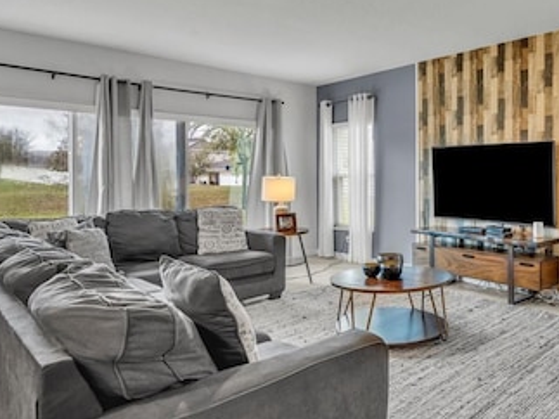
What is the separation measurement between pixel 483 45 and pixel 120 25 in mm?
3509

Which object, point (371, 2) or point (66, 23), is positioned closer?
point (371, 2)

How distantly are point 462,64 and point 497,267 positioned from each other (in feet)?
7.46

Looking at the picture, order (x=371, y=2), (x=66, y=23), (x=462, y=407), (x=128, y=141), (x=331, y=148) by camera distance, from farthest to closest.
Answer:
(x=331, y=148)
(x=128, y=141)
(x=66, y=23)
(x=371, y=2)
(x=462, y=407)

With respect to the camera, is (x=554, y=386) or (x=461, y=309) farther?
(x=461, y=309)

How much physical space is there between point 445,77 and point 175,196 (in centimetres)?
344

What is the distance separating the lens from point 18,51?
16.7ft

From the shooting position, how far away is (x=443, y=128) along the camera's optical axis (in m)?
5.23

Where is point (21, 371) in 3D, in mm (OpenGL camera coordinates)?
(-628, -405, -1439)

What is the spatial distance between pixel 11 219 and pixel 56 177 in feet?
2.36

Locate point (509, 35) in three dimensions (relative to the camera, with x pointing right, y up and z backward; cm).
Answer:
(224, 171, -423)

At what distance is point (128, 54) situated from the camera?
18.4 feet

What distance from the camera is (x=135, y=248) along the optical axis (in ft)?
15.6

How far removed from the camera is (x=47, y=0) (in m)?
4.10

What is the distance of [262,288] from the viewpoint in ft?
15.7

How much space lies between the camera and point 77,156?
5493 mm

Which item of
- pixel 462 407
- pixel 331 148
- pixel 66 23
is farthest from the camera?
pixel 331 148

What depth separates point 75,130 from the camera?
5.48m

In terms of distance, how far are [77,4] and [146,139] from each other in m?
1.69

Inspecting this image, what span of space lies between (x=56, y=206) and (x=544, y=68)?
199 inches

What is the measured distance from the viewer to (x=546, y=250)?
4195mm

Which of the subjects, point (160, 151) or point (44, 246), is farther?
point (160, 151)

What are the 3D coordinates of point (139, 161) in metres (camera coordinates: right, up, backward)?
(-1.42, 0.53, -5.59)
